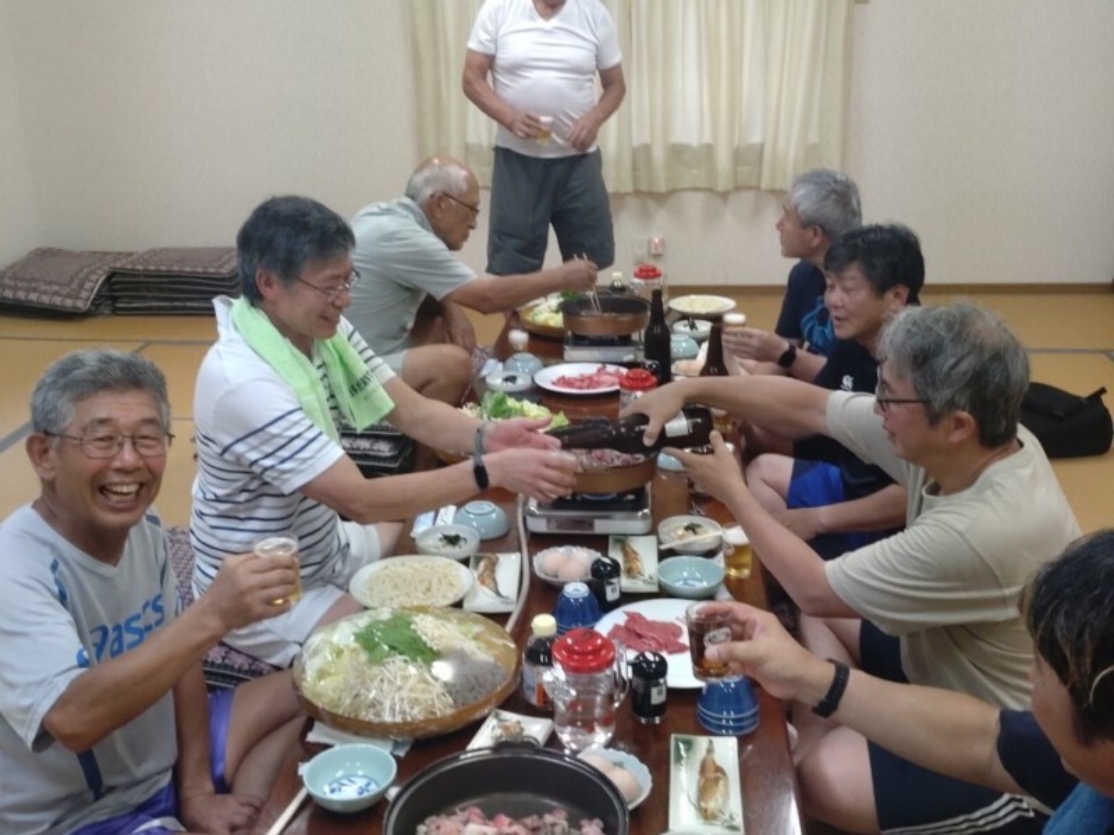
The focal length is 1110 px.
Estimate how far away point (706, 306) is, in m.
3.934
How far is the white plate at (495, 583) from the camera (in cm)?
198.6
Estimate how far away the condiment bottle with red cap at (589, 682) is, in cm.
154.9
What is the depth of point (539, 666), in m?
1.644
